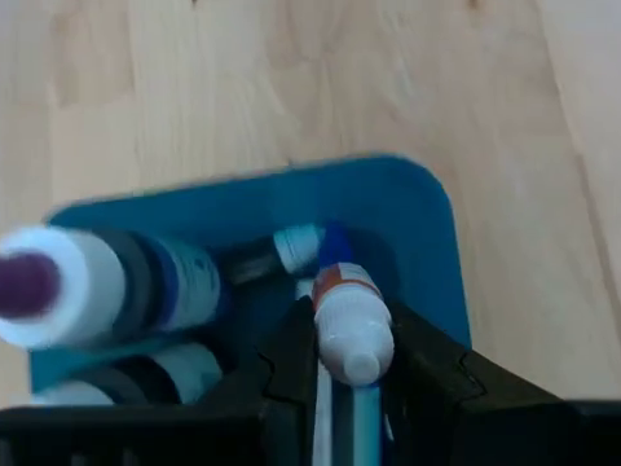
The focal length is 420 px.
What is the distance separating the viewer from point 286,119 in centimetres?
18.3

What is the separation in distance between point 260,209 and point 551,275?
11.6cm

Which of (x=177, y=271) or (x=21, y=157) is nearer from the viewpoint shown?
(x=177, y=271)

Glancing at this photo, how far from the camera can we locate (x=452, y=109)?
17.4 centimetres

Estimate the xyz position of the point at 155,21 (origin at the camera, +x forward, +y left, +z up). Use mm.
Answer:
(196, 73, 100)

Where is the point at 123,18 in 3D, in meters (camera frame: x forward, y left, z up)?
(0.199, 0.090, 0.103)

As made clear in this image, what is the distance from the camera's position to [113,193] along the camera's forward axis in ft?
0.628

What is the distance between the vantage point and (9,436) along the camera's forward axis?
1.37 inches

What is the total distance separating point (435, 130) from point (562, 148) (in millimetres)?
50

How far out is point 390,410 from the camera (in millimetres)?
88

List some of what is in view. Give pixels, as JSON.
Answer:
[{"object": "teal box", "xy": [415, 246]}]

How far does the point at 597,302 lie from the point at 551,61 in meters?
0.098

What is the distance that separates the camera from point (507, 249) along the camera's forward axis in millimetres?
167

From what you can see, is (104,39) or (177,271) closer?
(177,271)

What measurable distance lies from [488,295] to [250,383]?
13.0 cm

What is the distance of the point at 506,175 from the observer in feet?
0.555

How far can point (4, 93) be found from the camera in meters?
0.204
